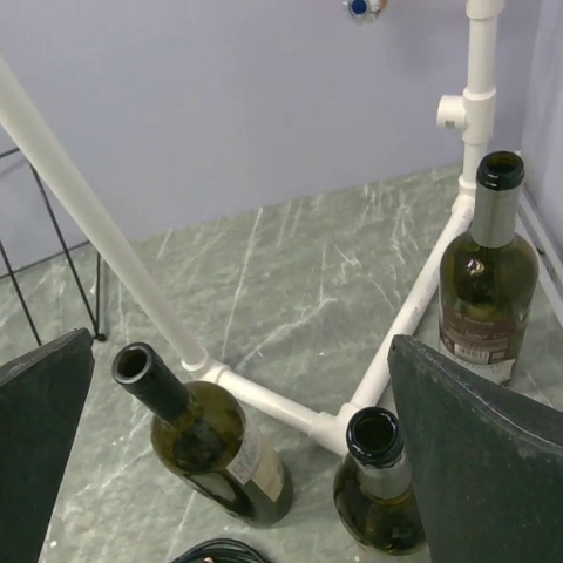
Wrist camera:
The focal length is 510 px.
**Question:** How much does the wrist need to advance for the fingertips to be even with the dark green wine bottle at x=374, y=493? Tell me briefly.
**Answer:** That'd be 11 mm.

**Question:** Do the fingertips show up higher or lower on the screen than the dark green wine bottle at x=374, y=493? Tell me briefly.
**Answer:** In the image, the fingertips appear higher than the dark green wine bottle at x=374, y=493.

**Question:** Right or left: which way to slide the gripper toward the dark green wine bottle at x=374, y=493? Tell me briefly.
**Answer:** Easy: right.

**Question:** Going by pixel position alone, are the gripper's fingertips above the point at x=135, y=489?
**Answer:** Yes.

